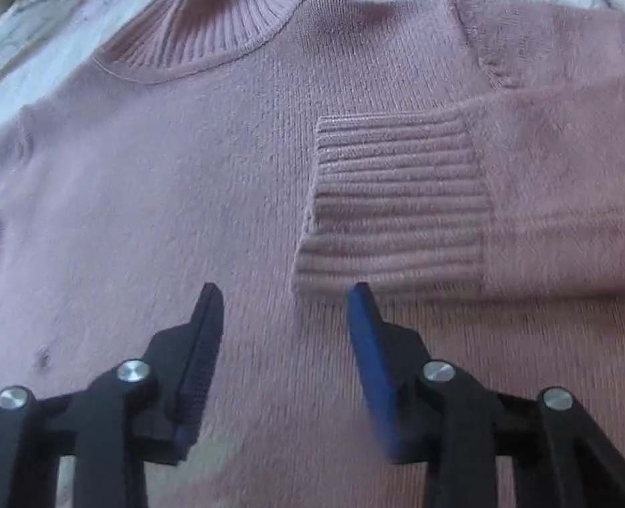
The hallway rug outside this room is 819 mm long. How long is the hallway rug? The hallway rug is 819 mm long.
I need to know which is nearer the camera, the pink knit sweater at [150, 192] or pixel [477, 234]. Going with pixel [477, 234].
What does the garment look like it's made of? Soft knitted fabric
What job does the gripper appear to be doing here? Probably folding clothing
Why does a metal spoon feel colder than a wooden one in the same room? Metal conducts heat away from your hand faster than wood does.
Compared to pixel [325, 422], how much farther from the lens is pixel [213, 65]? Pixel [213, 65] is 10.9 cm farther back.
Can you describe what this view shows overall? A pink sweater with a ribbed collar is spread out flat, with one sleeve lying across its front. Two black gripper fingers with silver-colored screws reach in from the bottom of the view. A bit of pale, whitish surface shows at the top corners.
